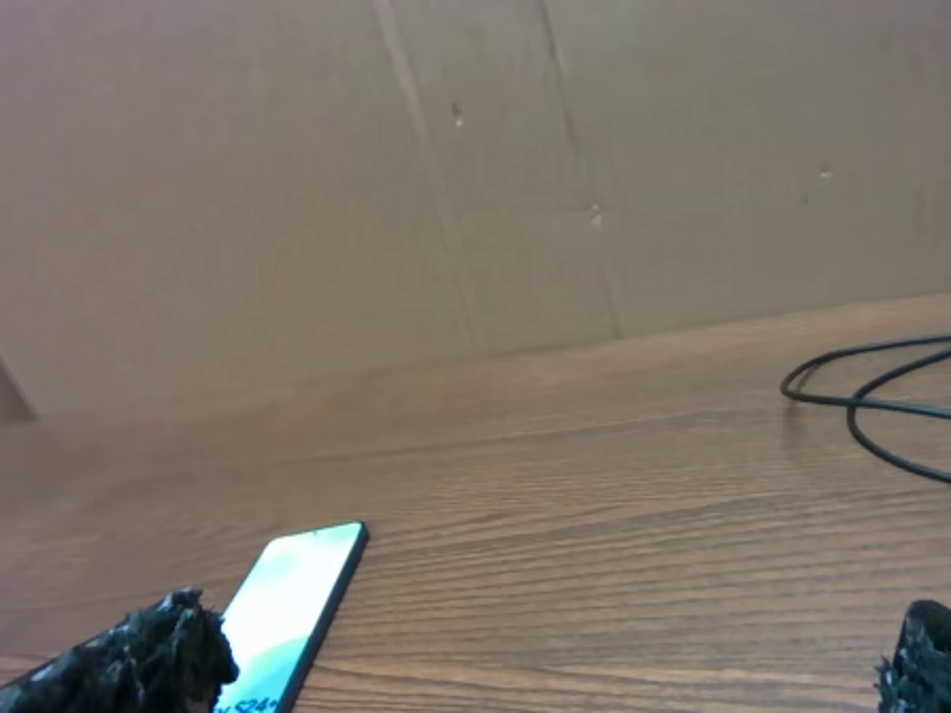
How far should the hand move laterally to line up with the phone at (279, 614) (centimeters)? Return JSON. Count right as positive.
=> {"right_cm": -16.7}
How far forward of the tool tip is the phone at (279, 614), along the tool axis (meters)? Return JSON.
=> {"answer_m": 0.235}
